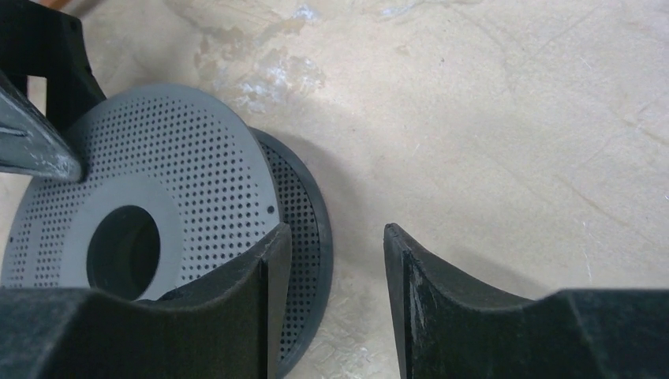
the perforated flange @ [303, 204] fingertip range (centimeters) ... 7.9
